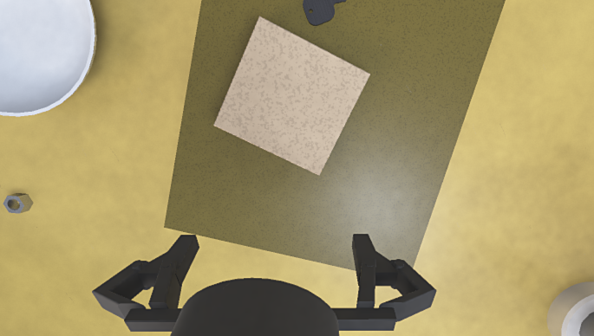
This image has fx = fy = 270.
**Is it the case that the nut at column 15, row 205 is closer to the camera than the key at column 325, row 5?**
No.

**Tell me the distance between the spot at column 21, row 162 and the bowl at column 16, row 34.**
13.0 cm.

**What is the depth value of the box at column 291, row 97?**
25.8 cm.

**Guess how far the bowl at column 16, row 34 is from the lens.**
28.3 cm.

